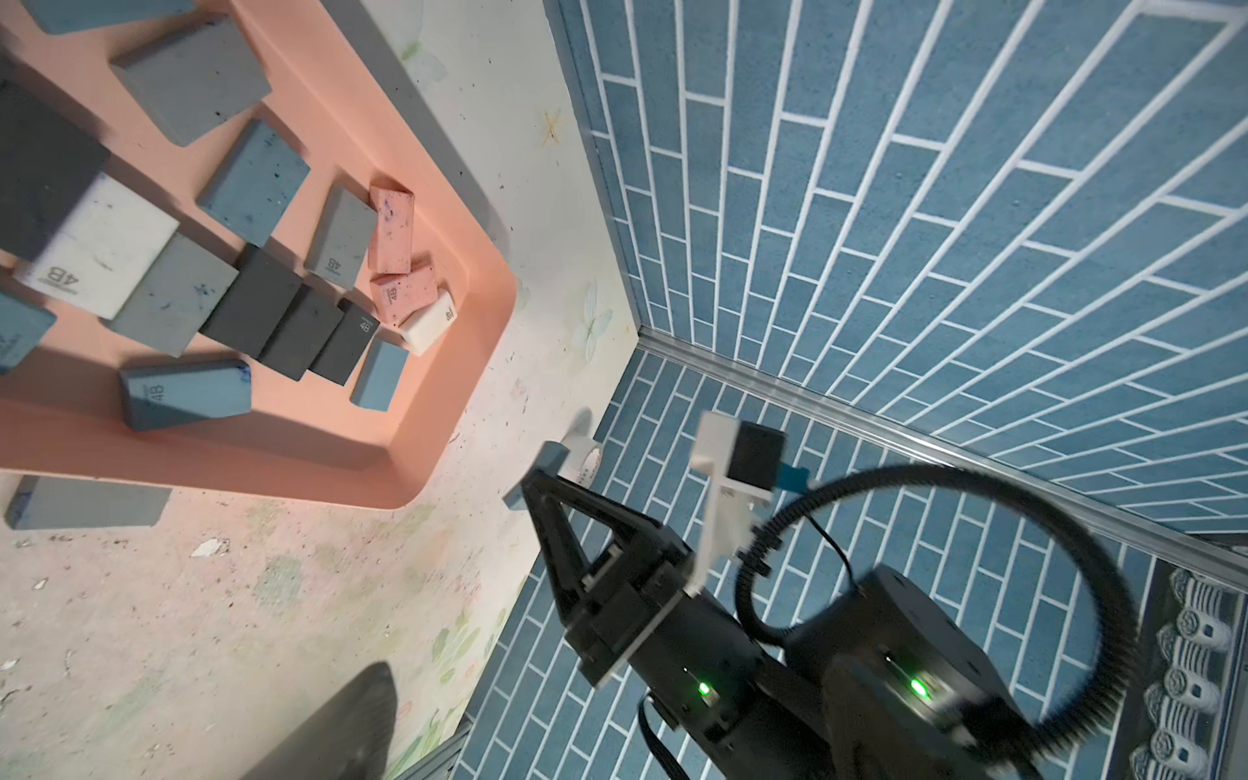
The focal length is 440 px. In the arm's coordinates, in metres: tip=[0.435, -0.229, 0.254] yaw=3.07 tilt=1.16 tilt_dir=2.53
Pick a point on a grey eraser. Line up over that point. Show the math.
Grey eraser: pixel (192, 77)
Where the gripper would land: (24, 315)
Offset right in the image ~ 0.090 m
Offset up in the image ~ 0.042 m
Image right, in the arm's axes = (cos(yaw), sin(yaw)) = (cos(3.07), sin(3.07)) = (-0.997, 0.072)
Image up, in the arm's axes = (-sin(yaw), cos(yaw)) = (-0.072, -0.997)
Move = offset right * image right + offset up * image up = 0.090 * (-0.997, 0.072) + 0.042 * (-0.072, -0.997) = (-0.093, -0.035) m
New position = tip + move = (0.435, -0.229) + (-0.093, -0.035) = (0.342, -0.264) m
Distance to move = sqrt((-0.093)**2 + (-0.035)**2) = 0.099 m
Lined up before moving (within 0.02 m)? 0.099 >= 0.02, so no
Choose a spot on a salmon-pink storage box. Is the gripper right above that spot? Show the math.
Salmon-pink storage box: pixel (314, 448)
Where the gripper would land: (24, 315)
Offset right in the image ~ 0.034 m
Offset up in the image ~ -0.134 m
Image right, in the arm's axes = (cos(yaw), sin(yaw)) = (cos(3.07), sin(3.07)) = (-0.997, 0.072)
Image up, in the arm's axes = (-sin(yaw), cos(yaw)) = (-0.072, -0.997)
Move = offset right * image right + offset up * image up = 0.034 * (-0.997, 0.072) + (-0.134) * (-0.072, -0.997) = (-0.024, 0.136) m
New position = tip + move = (0.435, -0.229) + (-0.024, 0.136) = (0.411, -0.093) m
Distance to move = sqrt((-0.024)**2 + 0.136**2) = 0.138 m
Lined up (within 0.02 m)? 0.138 >= 0.02, so no
